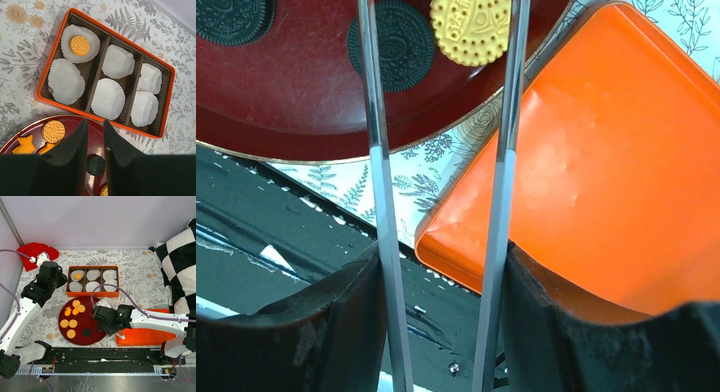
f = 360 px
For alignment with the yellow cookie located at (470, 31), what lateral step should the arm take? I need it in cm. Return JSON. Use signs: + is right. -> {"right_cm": 1.4}
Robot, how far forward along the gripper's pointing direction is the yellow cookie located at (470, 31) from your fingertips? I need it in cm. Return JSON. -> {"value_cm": 10.6}
